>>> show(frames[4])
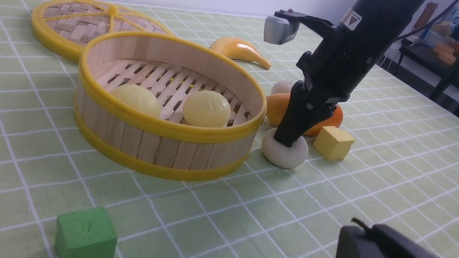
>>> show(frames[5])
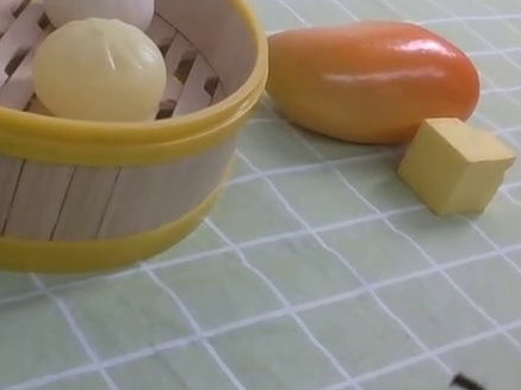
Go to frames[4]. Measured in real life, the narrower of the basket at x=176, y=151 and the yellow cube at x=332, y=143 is the yellow cube.
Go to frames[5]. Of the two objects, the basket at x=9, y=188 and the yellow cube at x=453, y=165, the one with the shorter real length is the yellow cube.
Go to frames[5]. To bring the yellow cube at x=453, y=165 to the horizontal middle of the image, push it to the left.
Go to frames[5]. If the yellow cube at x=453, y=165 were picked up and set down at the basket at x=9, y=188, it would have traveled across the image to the left.
